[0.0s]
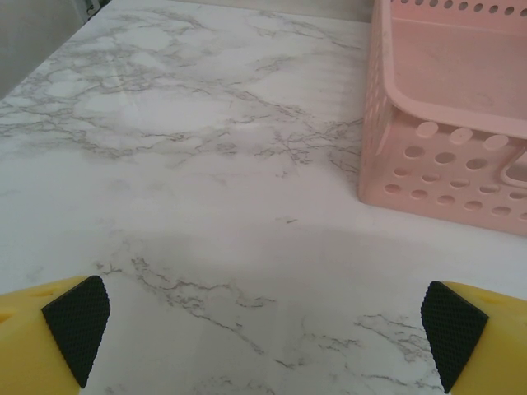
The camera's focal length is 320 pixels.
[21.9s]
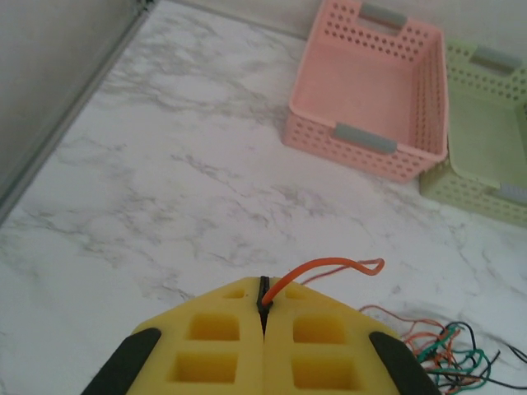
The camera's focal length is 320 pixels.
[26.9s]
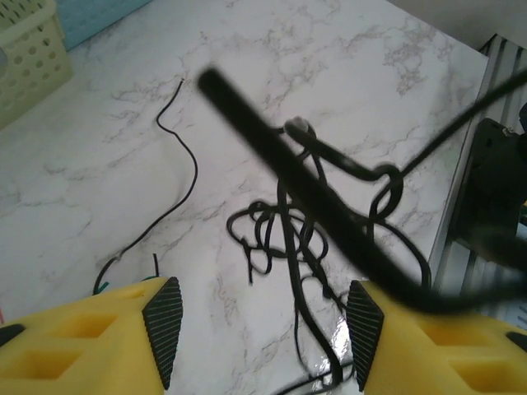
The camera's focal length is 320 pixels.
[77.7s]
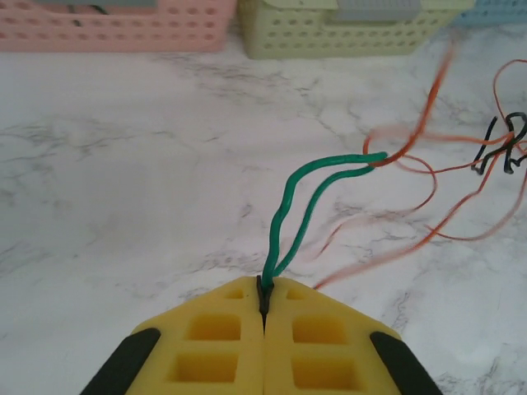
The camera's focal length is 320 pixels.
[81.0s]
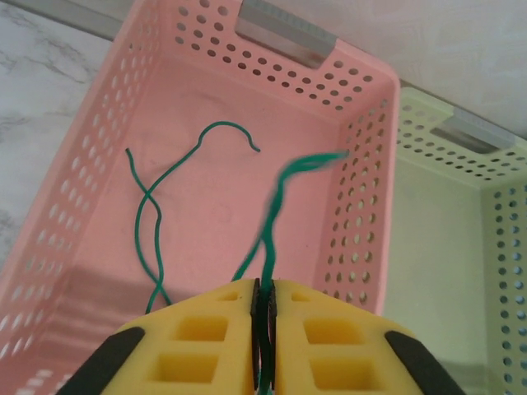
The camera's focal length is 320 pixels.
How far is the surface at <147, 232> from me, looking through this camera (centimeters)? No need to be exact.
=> 25
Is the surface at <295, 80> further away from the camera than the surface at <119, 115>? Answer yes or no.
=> yes
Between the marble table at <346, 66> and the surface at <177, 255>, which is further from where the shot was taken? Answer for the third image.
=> marble table at <346, 66>
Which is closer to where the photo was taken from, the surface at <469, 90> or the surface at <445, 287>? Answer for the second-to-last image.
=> surface at <445, 287>
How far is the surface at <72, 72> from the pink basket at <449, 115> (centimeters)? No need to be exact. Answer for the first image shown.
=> 30
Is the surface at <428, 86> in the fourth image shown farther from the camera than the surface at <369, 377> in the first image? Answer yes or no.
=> yes
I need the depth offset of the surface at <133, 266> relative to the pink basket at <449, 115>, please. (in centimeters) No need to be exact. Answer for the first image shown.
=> 4
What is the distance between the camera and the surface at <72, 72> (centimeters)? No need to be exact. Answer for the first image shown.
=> 28
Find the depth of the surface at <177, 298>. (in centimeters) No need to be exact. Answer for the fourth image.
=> 25
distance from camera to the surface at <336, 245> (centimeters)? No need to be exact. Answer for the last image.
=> 27
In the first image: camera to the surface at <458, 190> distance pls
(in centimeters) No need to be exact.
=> 17
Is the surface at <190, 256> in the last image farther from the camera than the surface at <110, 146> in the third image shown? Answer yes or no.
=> no
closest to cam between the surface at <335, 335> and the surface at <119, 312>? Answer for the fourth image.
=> surface at <335, 335>
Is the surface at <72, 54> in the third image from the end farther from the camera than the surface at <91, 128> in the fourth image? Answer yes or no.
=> yes
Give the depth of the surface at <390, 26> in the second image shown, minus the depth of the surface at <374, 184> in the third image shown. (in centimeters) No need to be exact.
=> 19
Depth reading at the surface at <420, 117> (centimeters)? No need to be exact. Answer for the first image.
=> 13
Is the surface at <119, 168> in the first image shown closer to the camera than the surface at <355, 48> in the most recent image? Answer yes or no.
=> yes
